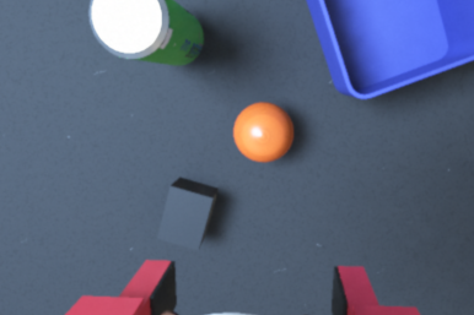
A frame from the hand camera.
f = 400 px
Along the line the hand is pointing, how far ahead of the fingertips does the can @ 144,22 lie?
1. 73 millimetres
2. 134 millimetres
2
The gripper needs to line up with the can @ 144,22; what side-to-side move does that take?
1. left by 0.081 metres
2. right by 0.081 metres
1
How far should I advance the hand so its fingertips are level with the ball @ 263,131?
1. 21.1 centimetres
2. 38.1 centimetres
1
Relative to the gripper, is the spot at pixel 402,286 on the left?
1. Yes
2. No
2
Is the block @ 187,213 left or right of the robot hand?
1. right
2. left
2
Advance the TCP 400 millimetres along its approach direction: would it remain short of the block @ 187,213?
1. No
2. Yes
1
